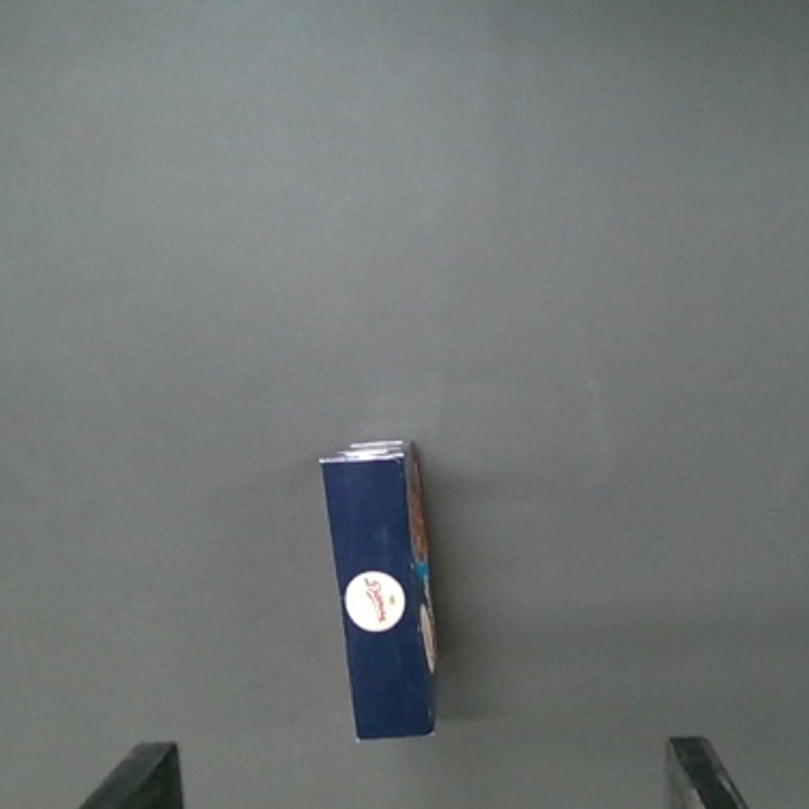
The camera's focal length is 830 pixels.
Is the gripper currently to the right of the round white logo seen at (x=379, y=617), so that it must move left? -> Yes
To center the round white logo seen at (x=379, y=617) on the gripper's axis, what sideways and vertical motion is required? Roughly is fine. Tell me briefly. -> Move 0.04 m to the left and 0.07 m down.
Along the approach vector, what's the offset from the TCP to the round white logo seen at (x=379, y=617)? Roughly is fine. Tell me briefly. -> Looks like 0.28 m.
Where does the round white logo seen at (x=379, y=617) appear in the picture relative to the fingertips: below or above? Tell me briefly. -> The round white logo seen at (x=379, y=617) appears above the fingertips in the picture.
